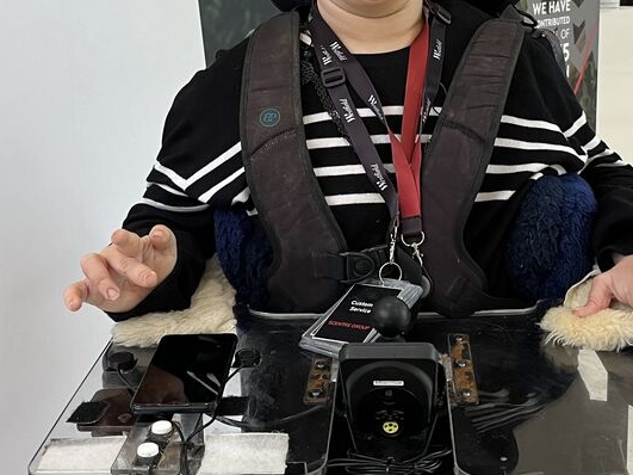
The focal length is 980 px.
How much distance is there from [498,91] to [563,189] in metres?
0.16

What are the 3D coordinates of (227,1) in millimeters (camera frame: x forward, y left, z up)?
(2103, 193, 510)

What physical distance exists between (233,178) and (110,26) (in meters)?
0.70

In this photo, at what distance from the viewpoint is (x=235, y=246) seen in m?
1.31

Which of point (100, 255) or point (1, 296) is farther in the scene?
point (1, 296)

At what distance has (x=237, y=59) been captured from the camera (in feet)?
4.47

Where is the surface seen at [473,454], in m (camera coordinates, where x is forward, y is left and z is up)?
(0.88, -0.14, -0.19)

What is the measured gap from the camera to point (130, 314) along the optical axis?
124 cm

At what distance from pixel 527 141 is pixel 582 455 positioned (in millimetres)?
535

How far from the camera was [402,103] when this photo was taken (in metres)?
1.31

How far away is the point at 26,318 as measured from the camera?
176 cm

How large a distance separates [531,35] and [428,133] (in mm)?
265

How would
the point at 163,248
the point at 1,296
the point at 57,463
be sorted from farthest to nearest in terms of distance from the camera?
the point at 1,296 → the point at 163,248 → the point at 57,463

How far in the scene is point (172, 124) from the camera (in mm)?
1356

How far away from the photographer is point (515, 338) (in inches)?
45.0

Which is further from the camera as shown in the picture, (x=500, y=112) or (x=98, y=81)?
(x=98, y=81)

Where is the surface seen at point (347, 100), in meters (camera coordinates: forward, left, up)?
(1.28, -0.04, 0.18)

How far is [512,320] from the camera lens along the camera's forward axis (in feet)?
3.96

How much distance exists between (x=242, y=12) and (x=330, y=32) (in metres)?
0.85

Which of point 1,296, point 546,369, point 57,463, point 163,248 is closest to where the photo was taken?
point 57,463

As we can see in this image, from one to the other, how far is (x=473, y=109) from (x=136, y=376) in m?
0.53

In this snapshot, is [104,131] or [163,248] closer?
[163,248]

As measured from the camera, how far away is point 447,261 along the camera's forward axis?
1.24m
